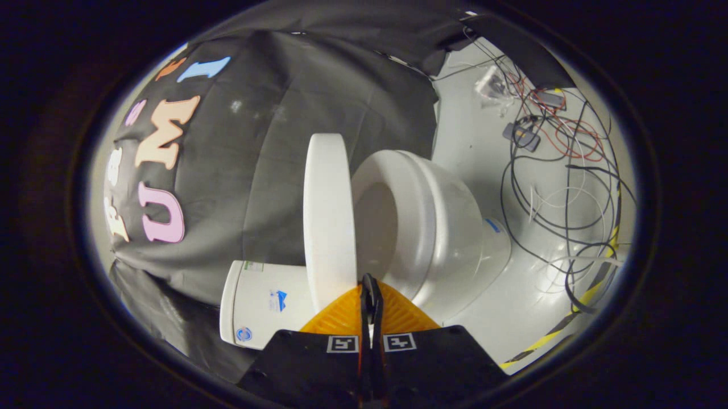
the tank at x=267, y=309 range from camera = 353 mm
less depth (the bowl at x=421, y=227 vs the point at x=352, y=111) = the bowl at x=421, y=227
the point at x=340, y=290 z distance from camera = 127 mm
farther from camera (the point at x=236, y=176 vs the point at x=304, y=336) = the point at x=236, y=176
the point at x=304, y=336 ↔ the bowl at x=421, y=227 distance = 137 mm
